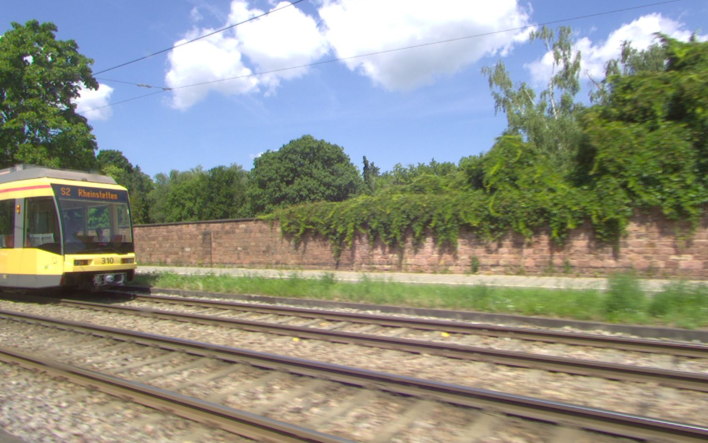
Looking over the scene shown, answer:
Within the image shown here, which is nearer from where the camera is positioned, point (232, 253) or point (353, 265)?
point (353, 265)

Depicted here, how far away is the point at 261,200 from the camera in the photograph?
69.6 metres

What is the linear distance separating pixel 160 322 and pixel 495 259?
31.8ft

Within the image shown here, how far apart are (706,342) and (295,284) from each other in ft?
27.9

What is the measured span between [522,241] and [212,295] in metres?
9.11

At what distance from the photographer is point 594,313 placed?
7.19 meters

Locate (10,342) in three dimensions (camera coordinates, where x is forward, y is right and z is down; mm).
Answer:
(7478, -5506, 1873)

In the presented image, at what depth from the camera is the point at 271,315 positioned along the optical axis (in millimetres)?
9508

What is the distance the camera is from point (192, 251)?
22.2m

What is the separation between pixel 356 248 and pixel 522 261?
5896 mm

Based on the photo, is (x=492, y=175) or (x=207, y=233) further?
(x=207, y=233)

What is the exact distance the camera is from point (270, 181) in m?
76.0

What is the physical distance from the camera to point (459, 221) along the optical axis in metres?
14.5

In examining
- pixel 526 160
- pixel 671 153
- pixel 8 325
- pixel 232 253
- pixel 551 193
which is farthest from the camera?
pixel 232 253

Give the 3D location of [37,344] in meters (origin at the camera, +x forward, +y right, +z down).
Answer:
(7.23, -4.92, 1.85)

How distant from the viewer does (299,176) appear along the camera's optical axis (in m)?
72.4

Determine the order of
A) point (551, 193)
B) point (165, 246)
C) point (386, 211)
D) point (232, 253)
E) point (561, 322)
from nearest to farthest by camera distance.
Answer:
point (561, 322)
point (551, 193)
point (386, 211)
point (232, 253)
point (165, 246)

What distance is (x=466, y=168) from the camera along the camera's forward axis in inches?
632

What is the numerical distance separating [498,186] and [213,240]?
13294 mm

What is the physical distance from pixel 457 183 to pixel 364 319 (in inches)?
357

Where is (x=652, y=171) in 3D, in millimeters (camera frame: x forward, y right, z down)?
(11656, 7844, -1267)

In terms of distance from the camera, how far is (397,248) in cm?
1582

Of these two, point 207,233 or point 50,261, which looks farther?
point 207,233
